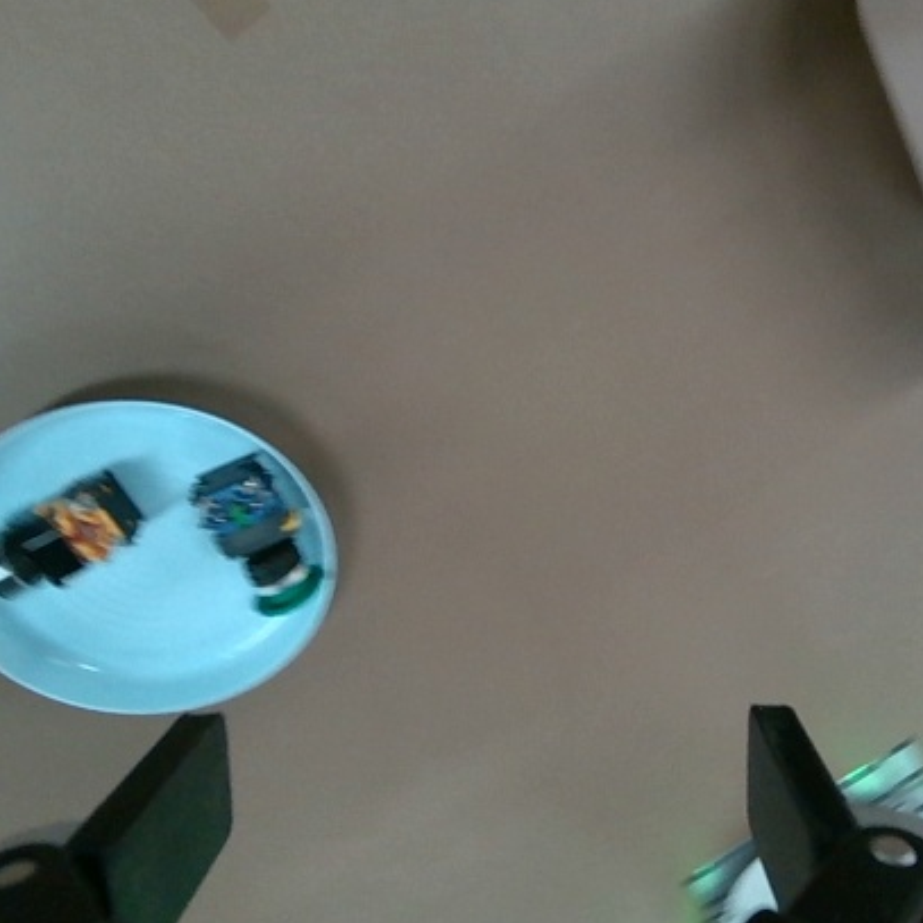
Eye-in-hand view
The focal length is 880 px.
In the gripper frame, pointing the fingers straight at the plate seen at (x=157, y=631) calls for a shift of 0.203 metres left and 0.095 metres down.
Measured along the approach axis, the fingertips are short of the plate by 0.304 metres.
